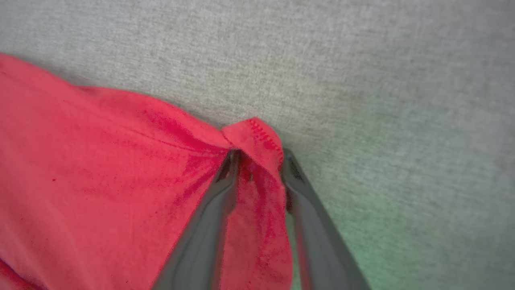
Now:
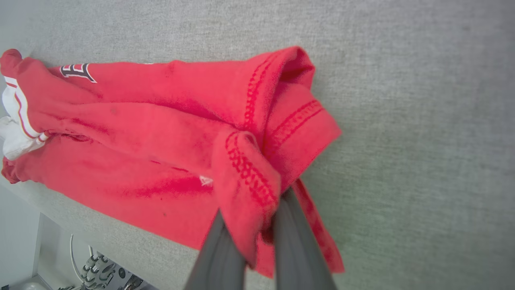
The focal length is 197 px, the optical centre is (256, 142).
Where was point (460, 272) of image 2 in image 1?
out of view
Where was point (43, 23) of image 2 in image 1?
out of view
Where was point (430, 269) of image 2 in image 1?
out of view
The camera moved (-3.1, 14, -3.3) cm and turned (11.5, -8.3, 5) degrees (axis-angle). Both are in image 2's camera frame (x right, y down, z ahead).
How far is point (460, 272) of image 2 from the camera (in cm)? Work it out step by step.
Same point in image 1: out of view, so can't triangulate
Estimated depth: about 9.5 cm
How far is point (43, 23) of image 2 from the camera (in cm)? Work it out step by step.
Same point in image 1: out of view, so can't triangulate
Estimated depth: about 26.4 cm
